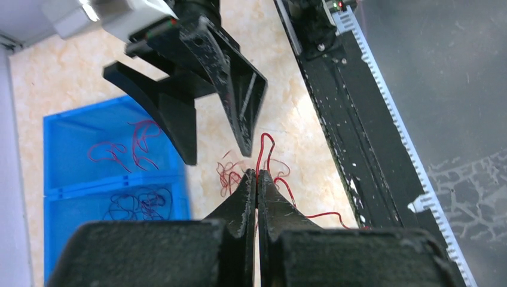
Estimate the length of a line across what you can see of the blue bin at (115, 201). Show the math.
Physical size ≈ 25.8 cm
Opposite edges: (45, 238), (184, 179)
Size in pixels = √((184 − 45)² + (238 − 179)²) = 151 px
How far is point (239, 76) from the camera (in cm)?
23.8
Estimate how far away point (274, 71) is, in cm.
52.6
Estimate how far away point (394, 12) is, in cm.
49.0
